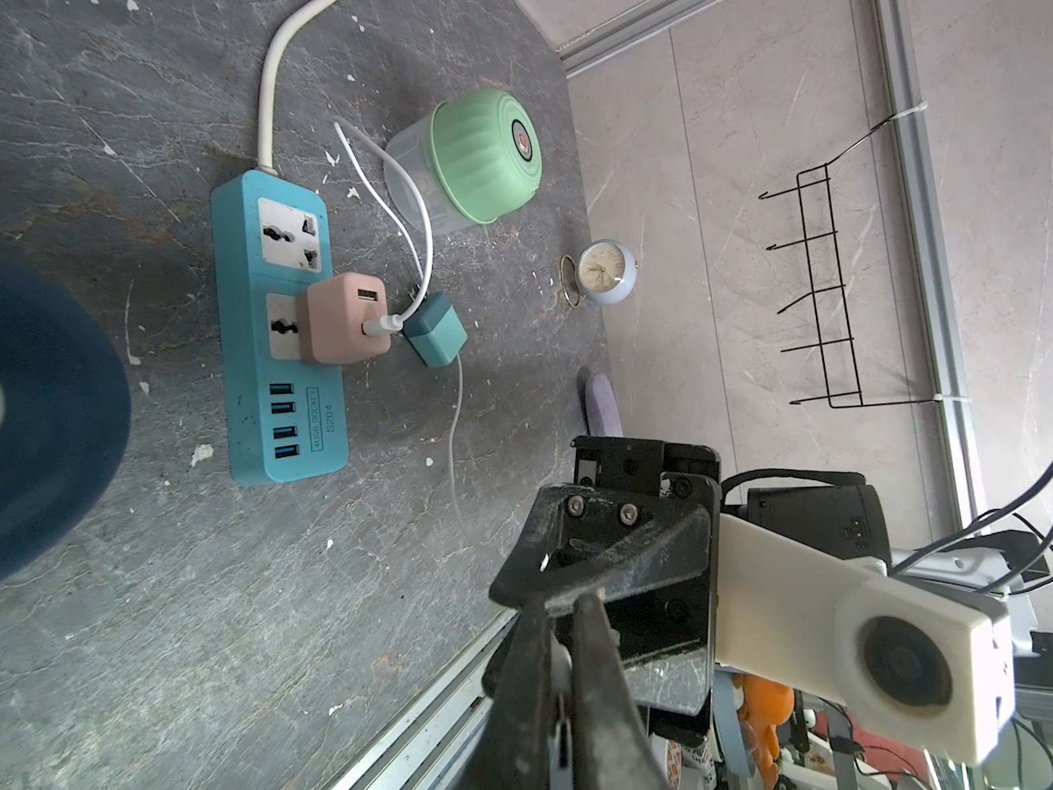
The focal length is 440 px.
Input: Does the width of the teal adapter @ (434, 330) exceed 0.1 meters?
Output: no
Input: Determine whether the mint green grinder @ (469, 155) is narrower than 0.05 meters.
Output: no
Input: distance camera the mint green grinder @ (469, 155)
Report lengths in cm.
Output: 31.9
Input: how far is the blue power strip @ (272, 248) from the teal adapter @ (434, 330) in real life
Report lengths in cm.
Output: 12.7
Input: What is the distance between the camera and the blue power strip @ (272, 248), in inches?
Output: 9.4
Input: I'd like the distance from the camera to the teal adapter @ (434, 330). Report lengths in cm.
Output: 34.9
